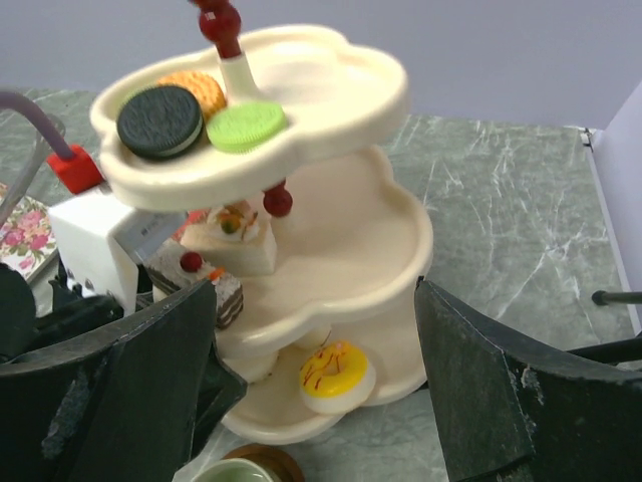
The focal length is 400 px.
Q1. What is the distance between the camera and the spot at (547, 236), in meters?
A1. 0.547 meters, roughly.

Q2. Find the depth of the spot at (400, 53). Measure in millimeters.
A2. Somewhere near 597 millimeters.

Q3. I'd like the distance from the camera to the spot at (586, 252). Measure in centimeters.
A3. Around 53.2 centimeters.

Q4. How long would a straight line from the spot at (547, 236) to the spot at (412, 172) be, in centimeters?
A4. Somewhere around 21.1 centimeters.

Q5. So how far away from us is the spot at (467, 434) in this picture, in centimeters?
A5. Its depth is about 9.2 centimeters.

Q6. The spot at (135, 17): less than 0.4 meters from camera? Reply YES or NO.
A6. NO.

